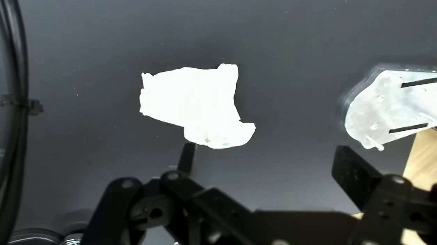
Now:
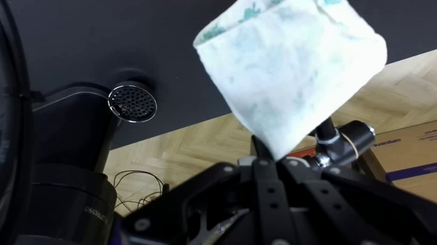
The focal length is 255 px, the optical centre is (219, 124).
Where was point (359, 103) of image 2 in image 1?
hidden
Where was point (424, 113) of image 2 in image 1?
hidden
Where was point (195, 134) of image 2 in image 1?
hidden
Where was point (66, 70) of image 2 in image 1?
[28, 221]
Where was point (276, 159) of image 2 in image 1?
on the gripper
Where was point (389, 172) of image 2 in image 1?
out of view
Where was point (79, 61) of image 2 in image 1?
[43, 215]
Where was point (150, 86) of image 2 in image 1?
hidden
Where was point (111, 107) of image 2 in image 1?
out of view
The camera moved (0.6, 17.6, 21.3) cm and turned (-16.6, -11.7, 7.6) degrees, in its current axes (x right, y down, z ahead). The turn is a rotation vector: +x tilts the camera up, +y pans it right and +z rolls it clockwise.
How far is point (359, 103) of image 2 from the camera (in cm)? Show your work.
Same point in image 1: hidden, so can't triangulate
Depth ≈ 157.4 cm
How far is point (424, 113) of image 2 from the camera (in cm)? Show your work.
Same point in image 1: hidden, so can't triangulate
Depth ≈ 168.7 cm
